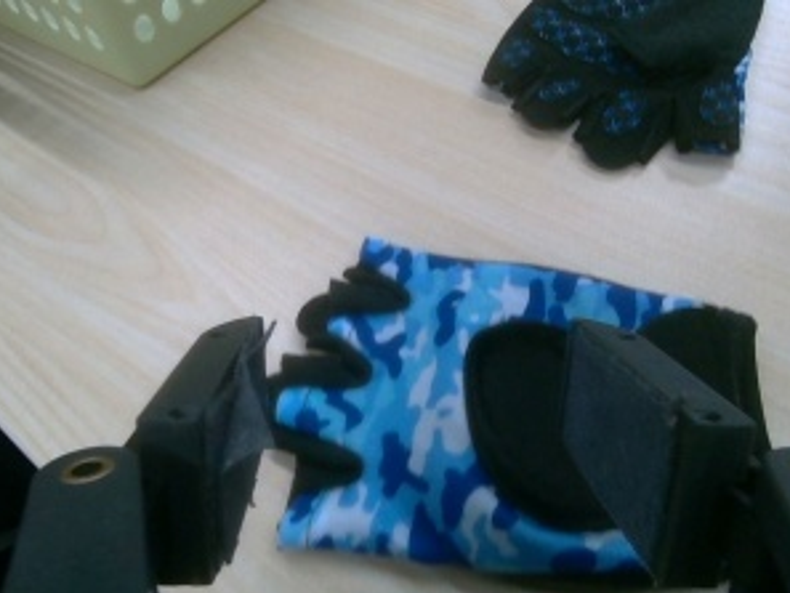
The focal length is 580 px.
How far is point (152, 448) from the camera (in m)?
0.068
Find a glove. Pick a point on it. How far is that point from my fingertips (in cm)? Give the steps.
Where the fingertips would meet: at (406, 352), depth: about 11.2 cm
Glove: at (418, 405), depth: about 14.2 cm
Ahead = object depth - fingertip depth = 14.2 - 11.2 = 3.0 cm
Right of the fingertips: about 0.5 cm
Down from the fingertips: about 1.5 cm
Total distance = sqrt(ahead^2 + right^2 + down^2) = sqrt(3.0^2 + 0.5^2 + 1.5^2) = 3.4 cm
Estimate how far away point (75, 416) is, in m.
0.166
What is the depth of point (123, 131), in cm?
23.2
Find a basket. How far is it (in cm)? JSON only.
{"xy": [129, 35], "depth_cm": 22.4}
